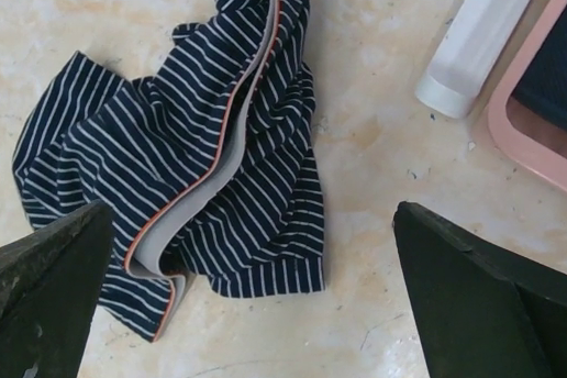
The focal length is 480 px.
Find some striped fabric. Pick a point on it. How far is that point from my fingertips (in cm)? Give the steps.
Where the fingertips would meet: pixel (256, 210), depth ≈ 14.9 cm
Striped fabric: pixel (180, 144), depth ≈ 25.4 cm
Ahead = object depth - fingertip depth = 25.4 - 14.9 = 10.5 cm
Right of the fingertips ≈ -4.3 cm
Down from the fingertips ≈ -2.1 cm
Distance = sqrt(ahead^2 + right^2 + down^2) = sqrt(10.5^2 + (-4.3)^2 + (-2.1)^2) = 11.5 cm
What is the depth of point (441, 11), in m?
0.270
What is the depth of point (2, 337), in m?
0.084
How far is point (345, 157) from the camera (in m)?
0.273
